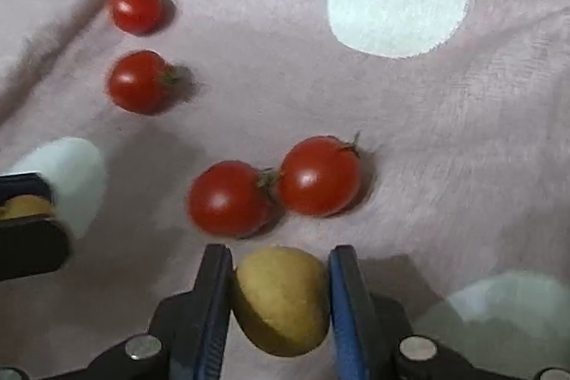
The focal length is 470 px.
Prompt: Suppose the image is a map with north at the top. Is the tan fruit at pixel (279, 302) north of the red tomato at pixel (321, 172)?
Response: No.

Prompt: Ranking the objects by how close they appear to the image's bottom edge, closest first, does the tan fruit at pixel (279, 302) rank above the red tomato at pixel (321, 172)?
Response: Yes.

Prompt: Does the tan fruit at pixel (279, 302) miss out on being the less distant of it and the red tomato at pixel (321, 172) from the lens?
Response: No.

